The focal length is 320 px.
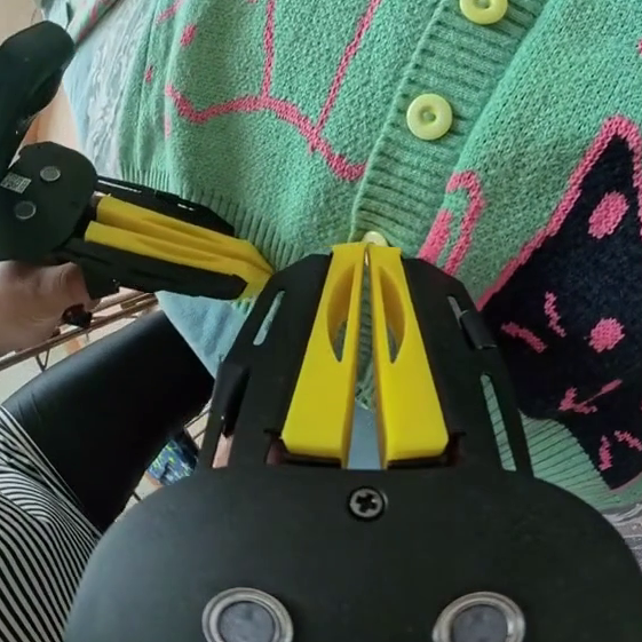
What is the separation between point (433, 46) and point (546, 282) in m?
0.131

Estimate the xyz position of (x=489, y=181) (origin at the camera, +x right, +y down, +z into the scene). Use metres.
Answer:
(0.077, -0.062, 0.123)

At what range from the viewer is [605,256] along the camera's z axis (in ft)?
0.352

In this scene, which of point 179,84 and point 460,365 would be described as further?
point 179,84

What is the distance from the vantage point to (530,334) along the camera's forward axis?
145 mm

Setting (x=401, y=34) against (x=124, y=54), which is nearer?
(x=401, y=34)

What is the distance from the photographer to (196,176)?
215 millimetres

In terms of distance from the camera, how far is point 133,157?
0.264 metres

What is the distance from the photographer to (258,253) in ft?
0.672

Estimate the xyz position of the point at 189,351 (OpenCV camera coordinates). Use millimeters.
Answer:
(-156, 40, 370)

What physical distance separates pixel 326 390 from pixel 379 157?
131 mm

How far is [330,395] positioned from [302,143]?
0.161m

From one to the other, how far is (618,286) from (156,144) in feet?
1.169

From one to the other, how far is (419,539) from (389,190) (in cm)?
15.5

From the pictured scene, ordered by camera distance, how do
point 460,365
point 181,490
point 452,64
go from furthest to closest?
point 452,64 → point 460,365 → point 181,490

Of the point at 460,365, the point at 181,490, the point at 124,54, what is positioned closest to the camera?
the point at 181,490

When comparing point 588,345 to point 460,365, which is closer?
point 460,365

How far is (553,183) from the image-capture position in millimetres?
109

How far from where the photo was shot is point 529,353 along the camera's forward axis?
0.150 metres

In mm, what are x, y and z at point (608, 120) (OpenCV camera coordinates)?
(121, -79, 80)

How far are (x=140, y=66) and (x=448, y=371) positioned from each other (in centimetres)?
34.9

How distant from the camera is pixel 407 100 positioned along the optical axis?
132 mm

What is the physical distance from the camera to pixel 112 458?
29.2 cm
